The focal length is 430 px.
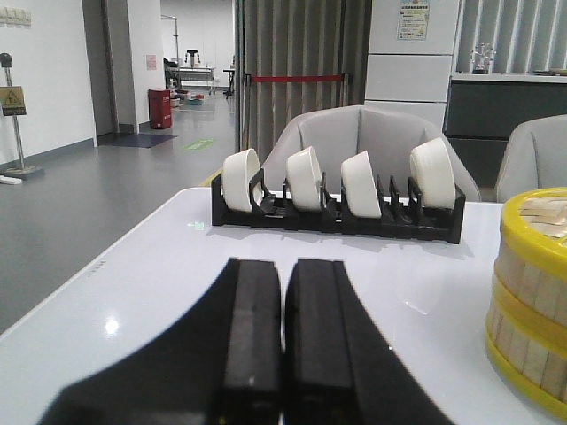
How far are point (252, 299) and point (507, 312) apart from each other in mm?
366

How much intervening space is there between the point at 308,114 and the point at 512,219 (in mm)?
708

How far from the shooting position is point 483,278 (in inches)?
22.60

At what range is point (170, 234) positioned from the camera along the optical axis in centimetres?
69.3

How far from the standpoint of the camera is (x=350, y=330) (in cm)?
8.6

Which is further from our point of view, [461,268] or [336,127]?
[336,127]

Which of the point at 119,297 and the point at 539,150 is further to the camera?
the point at 539,150

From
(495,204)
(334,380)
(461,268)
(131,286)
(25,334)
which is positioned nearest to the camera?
(334,380)

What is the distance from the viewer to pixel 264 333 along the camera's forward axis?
8.4cm

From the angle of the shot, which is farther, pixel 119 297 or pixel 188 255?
pixel 188 255

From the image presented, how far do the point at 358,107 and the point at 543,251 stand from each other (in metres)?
0.765

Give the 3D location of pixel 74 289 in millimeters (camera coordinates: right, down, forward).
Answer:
(-252, 117, 528)

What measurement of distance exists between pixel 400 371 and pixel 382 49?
119.42 inches

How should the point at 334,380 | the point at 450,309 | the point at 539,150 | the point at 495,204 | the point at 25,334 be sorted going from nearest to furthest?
1. the point at 334,380
2. the point at 25,334
3. the point at 450,309
4. the point at 495,204
5. the point at 539,150

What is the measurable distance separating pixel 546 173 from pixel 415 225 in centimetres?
48.7

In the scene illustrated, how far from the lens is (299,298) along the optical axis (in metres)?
0.096

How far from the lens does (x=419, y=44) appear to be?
281.0cm

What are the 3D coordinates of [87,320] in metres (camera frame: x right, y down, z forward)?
(-0.211, 0.136, 0.468)

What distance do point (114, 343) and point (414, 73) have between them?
280.0cm

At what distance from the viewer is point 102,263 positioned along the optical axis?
23.45 inches

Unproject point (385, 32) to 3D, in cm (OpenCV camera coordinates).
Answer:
(66.1, -104.5, 284.4)

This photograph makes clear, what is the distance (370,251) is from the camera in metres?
0.649

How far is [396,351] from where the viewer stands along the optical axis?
16.83 inches
